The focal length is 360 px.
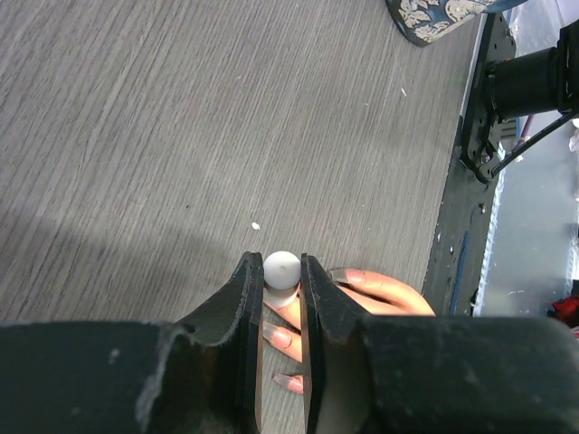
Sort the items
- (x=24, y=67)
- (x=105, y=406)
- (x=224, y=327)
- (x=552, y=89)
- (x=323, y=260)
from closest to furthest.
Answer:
(x=105, y=406)
(x=224, y=327)
(x=24, y=67)
(x=323, y=260)
(x=552, y=89)

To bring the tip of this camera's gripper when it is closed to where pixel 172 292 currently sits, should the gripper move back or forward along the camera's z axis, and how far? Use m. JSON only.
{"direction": "forward", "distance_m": 0.021}

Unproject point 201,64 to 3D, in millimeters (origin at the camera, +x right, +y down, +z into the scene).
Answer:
(-45, -79, 180)

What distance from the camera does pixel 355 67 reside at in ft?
0.85

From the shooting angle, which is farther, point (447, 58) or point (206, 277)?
point (447, 58)

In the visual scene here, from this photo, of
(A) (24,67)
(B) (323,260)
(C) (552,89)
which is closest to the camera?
(A) (24,67)

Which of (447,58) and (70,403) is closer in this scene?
(70,403)

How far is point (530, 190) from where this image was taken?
508mm

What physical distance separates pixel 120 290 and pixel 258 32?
157mm

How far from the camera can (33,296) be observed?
135 mm

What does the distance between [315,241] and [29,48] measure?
171mm

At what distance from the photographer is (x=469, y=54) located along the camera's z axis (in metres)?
0.38

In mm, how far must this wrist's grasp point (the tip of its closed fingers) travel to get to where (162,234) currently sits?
61

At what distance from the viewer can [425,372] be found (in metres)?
0.03

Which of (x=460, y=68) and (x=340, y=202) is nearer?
(x=340, y=202)

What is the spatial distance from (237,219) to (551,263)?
0.60 meters

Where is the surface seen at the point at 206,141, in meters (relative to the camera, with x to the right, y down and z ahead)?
(-0.043, -0.040, 0.182)

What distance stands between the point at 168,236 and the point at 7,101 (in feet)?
0.26

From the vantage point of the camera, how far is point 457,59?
14.28 inches

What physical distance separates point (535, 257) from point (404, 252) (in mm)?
350

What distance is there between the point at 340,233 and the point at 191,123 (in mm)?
124

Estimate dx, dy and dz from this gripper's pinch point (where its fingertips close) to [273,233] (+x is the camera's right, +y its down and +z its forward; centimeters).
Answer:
(-0.6, -0.9, 6.1)

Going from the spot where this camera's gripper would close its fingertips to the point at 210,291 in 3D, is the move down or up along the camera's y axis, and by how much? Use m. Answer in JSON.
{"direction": "down", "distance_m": 0.019}

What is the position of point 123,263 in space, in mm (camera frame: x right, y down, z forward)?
(-74, 20, 156)

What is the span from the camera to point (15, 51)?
0.432ft

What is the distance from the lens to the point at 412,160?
1.011 feet

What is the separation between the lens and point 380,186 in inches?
10.91
